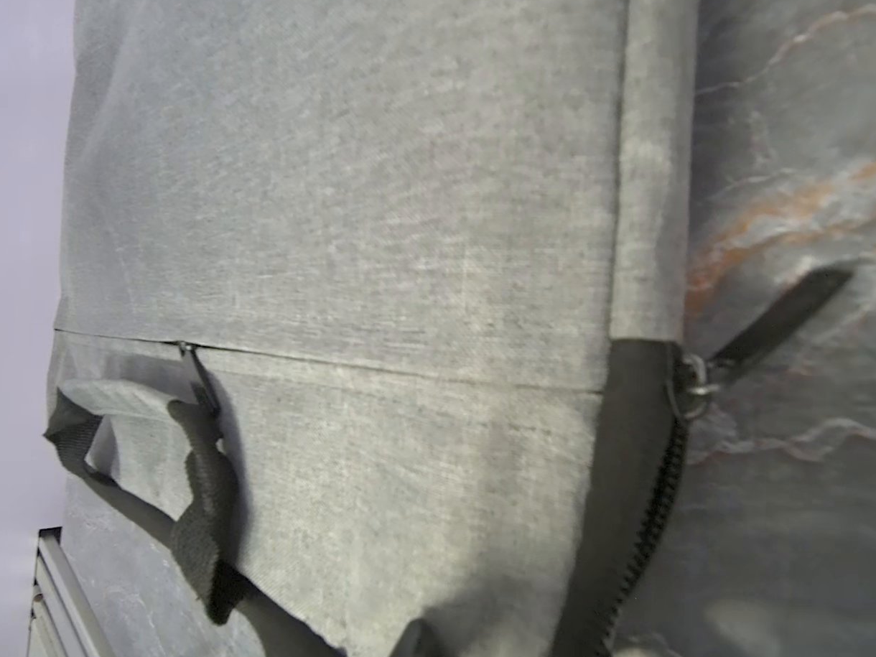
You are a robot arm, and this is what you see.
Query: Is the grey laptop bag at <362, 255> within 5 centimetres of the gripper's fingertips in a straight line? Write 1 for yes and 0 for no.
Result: 0
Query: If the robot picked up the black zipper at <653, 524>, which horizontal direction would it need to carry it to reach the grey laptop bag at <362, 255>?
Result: left
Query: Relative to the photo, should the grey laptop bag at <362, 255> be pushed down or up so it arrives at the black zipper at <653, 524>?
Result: down
